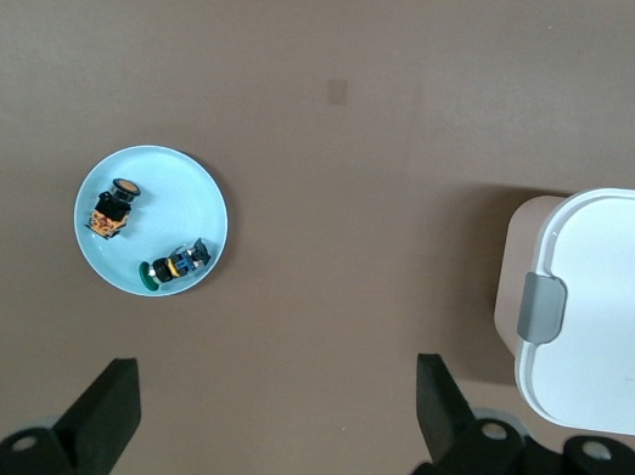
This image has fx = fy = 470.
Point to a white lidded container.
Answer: x=617, y=311
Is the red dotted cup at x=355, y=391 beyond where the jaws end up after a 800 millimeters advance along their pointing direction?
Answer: I don't see the red dotted cup anywhere in the frame.
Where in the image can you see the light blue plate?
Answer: x=191, y=197
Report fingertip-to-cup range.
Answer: I can't find the cup in this picture.
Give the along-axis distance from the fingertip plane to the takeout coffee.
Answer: I don't see a takeout coffee.
